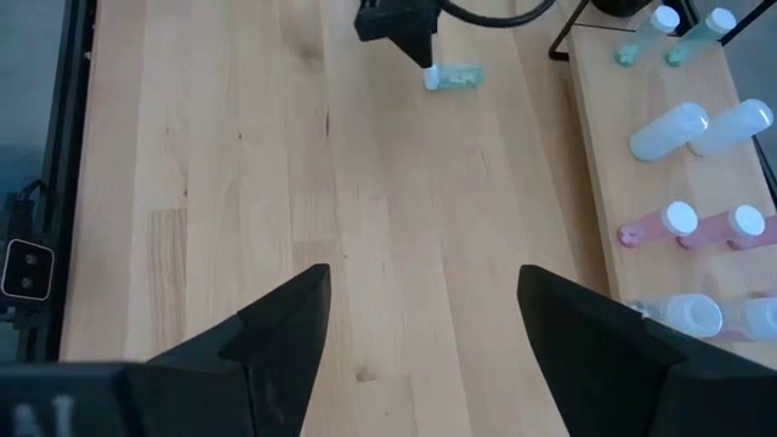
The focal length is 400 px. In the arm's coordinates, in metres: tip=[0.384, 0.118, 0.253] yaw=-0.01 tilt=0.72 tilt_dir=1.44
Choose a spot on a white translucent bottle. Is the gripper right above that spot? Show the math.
White translucent bottle: at (746, 119)
Where the gripper would land: (370, 338)
Offset right in the image ~ 0.341 m
Offset up in the image ~ 0.194 m
Image right, in the arm's axes = (cos(yaw), sin(yaw)) = (cos(-0.01), sin(-0.01)) = (1.000, -0.010)
Image up, in the arm's axes = (-sin(yaw), cos(yaw)) = (0.010, 1.000)
Move = offset right * image right + offset up * image up = 0.341 * (1.000, -0.010) + 0.194 * (0.010, 1.000) = (0.343, 0.191) m
Goal = tip + move = (0.384, 0.118) + (0.343, 0.191) = (0.727, 0.309) m
Distance to move = sqrt(0.343**2 + 0.191**2) = 0.393 m
Lined up (within 0.02 m)? 0.393 >= 0.02, so no
